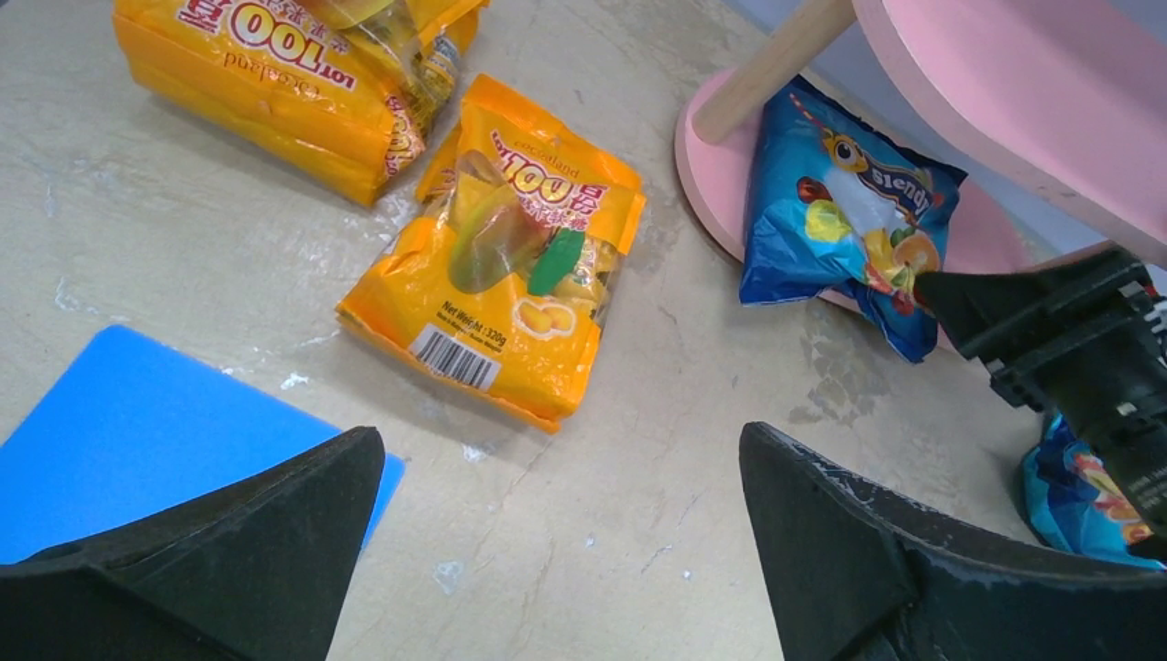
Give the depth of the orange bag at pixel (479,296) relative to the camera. about 30.0 centimeters
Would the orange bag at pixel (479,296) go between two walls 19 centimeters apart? yes
